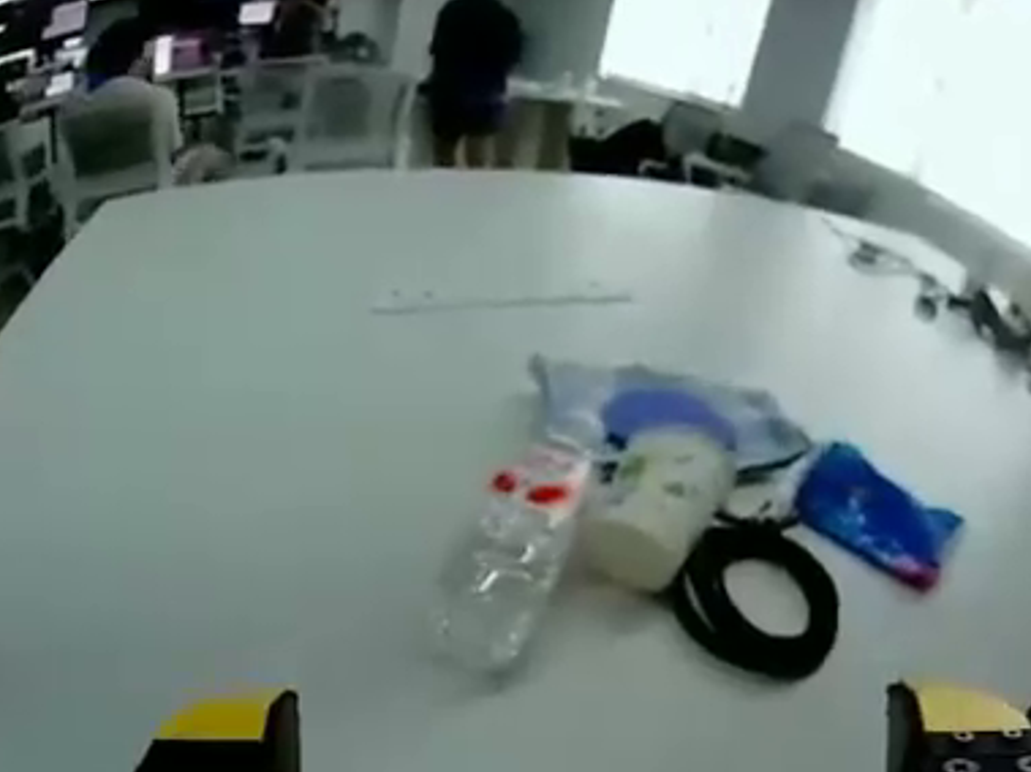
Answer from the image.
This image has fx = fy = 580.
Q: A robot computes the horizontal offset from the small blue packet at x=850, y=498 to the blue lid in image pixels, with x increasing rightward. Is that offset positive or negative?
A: Negative
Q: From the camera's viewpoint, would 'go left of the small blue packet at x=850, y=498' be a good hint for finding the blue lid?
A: Yes
